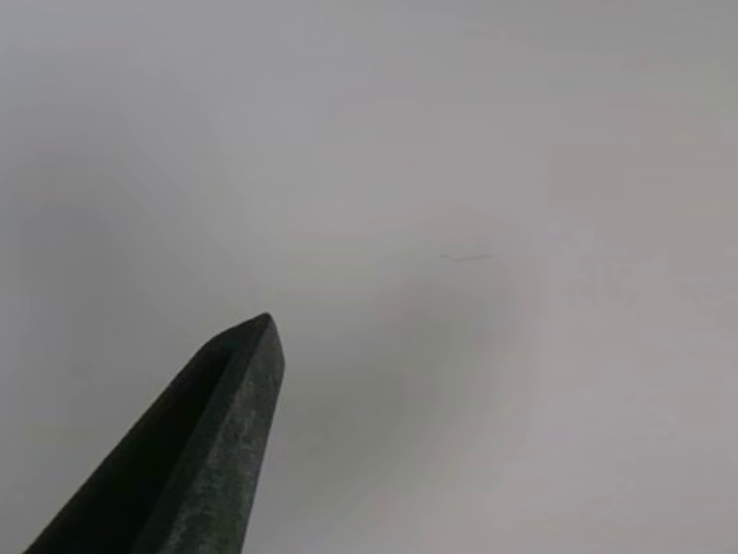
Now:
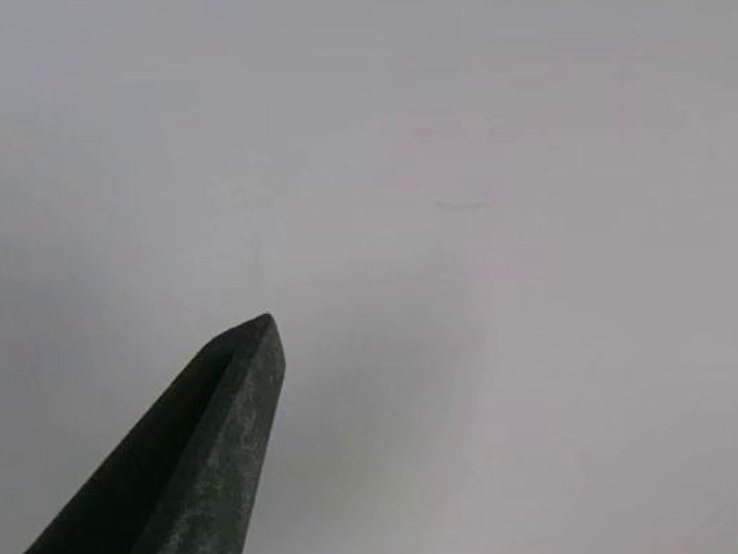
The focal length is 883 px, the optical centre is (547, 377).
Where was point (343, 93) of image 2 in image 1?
[345, 126]
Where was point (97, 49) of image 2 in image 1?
[97, 82]
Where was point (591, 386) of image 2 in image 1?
[595, 443]
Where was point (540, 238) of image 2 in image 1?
[547, 283]
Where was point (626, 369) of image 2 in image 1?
[633, 425]
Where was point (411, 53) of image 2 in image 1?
[417, 82]
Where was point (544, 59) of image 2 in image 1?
[558, 86]
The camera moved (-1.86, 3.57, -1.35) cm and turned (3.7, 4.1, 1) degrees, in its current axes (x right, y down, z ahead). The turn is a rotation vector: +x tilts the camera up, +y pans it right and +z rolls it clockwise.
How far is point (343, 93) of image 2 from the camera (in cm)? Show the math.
Same point in image 1: (345, 126)
Lens distortion: small
Corrected for the turn = (345, 126) rotated by (-3.7, -4.1, -1) degrees = (277, 187)
Parallax in y = 187 - 93 = 94 px
Pixels from centre = 187 - 377 = -190 px
Depth = (focal length * move down - pixels from centre * move ahead) / parallax = (883 * 3.57 - (-190) * (-1.35)) / 94 = (3152.31 - 256.5) / 94 = 2895.81 / 94 = 30.8 cm
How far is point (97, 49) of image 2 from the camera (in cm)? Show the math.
Same point in image 1: (97, 82)
Lens distortion: small
Corrected for the turn = (97, 82) rotated by (-3.7, -4.1, -1) degrees = (19, 142)
Parallax in y = 142 - 49 = 93 px
Pixels from centre = 142 - 377 = -235 px
Depth = (focal length * move down - pixels from centre * move ahead) / parallax = (883 * 3.57 - (-235) * (-1.35)) / 93 = (3152.31 - 317.25) / 93 = 2835.06 / 93 = 30.5 cm
